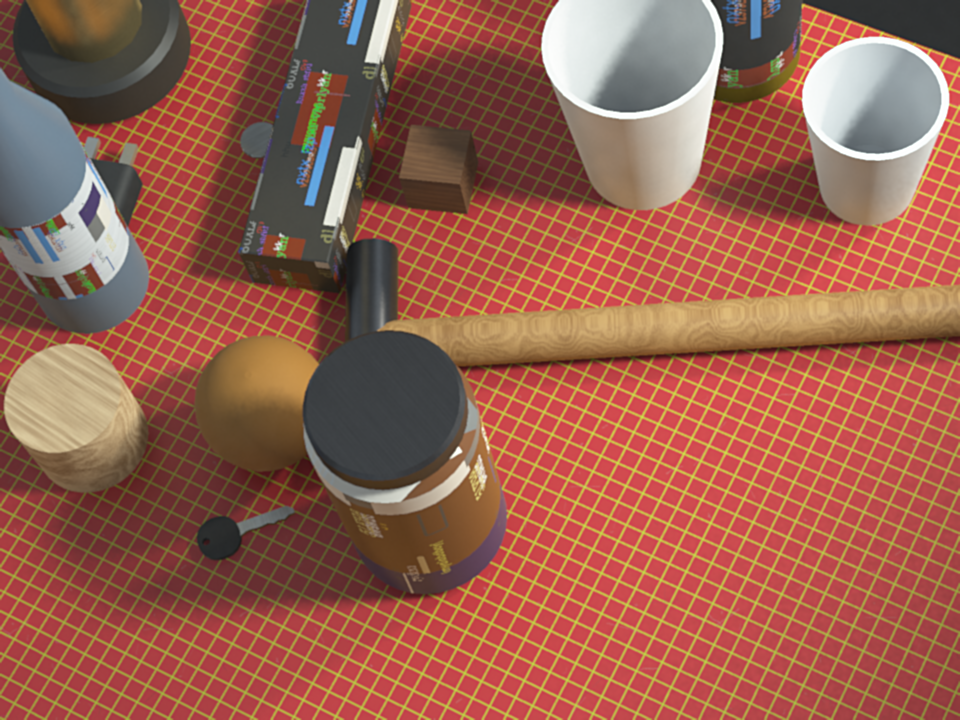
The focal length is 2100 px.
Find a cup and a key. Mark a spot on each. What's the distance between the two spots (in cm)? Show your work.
Cup: at (873, 118), depth ≈ 106.7 cm
Key: at (233, 532), depth ≈ 103.6 cm
Gap in the image plane ≈ 38.3 cm
Depth gap = 106.7 − 103.6 = 3.1 cm
Distance = √(gap in the image plane² + depth gap²) = √(38.3² + 3.1²) = 38.4 cm
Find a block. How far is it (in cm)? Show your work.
Pixel: (439, 169)
Opposite edges: (434, 210), (442, 128)
Size in pixels = √((442 − 434)² + (210 − 128)²) = 82 px
True size ≈ 4.3 cm
Distance from the camera = focal length × true size / size in pixels = 2100 × 4.3 / 82 = 110.1 cm
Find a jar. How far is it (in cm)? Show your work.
Pixel: (405, 460)
Opposite edges: (331, 499), (482, 424)
Size in pixels = √((482 − 331)² + (499 − 424)²) = 169 px
True size ≈ 7.5 cm
Distance from the camera = focal length × true size / size in pixels = 2100 × 7.5 / 169 = 93.2 cm
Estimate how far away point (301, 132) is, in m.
1.09
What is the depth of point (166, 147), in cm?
114.1
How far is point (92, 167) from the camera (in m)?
1.02
